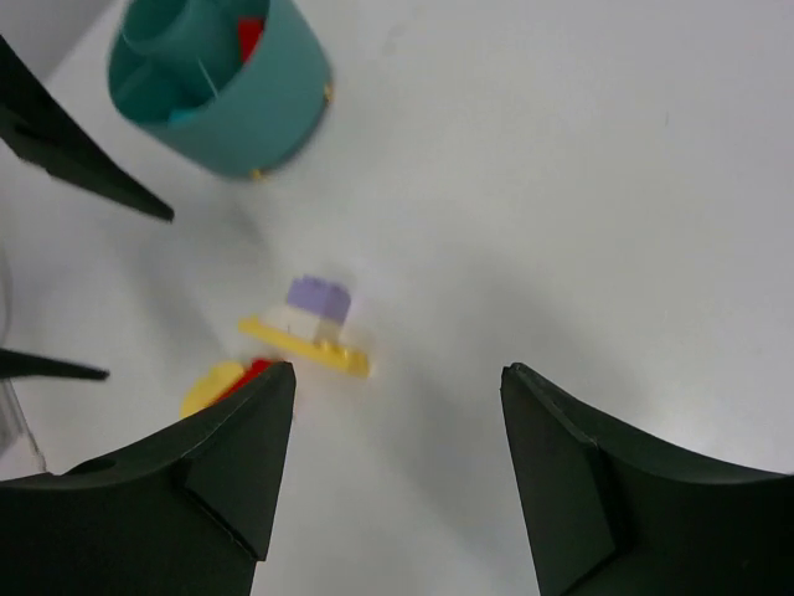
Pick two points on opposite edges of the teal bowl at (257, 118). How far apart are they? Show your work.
Physical span ≈ 16.3 cm
Edges: (109, 88), (330, 88)
Span in pixels = 330 − 109 = 221 px
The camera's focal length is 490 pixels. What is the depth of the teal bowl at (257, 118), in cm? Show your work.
Depth = focal length × physical span / span in pixels = 490 × 16.3 / 221 = 36.1 cm
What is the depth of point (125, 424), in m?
0.399
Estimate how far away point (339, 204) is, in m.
0.373
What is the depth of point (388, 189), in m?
0.360
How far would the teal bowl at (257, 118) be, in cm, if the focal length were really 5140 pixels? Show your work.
Depth = focal length × physical span / span in pixels = 5140 × 16.3 / 221 = 379.1 cm
